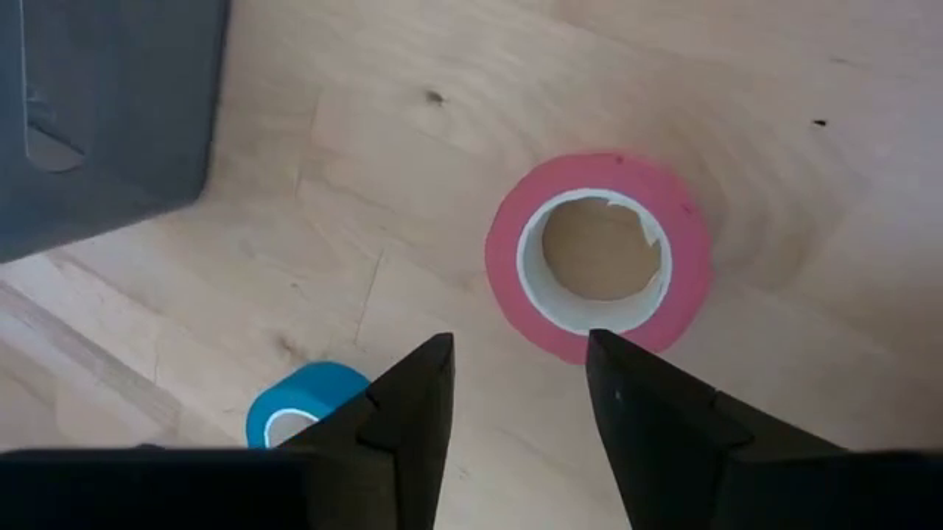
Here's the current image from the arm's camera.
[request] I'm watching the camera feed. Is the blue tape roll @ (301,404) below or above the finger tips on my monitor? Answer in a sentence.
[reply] The blue tape roll @ (301,404) appears below the finger tips in the image.
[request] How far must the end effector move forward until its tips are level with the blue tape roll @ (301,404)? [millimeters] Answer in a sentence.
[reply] Looking down the gripper's axis, the fingertips are behind the blue tape roll @ (301,404) by 64 millimeters.
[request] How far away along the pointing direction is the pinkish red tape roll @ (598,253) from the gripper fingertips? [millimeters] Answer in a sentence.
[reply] Along where the gripper points, the separation between its tips and the pinkish red tape roll @ (598,253) is 51 millimeters.
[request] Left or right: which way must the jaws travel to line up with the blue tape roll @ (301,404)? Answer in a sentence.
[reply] Relative to the end effector, the blue tape roll @ (301,404) falls on the left.
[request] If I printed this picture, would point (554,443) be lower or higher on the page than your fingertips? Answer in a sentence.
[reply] In the picture, point (554,443) appears lower than the fingertips.
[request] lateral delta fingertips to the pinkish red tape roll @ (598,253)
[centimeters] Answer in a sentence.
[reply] Relative to the jaws, the side-to-side position of the pinkish red tape roll @ (598,253) is 3 centimeters right.
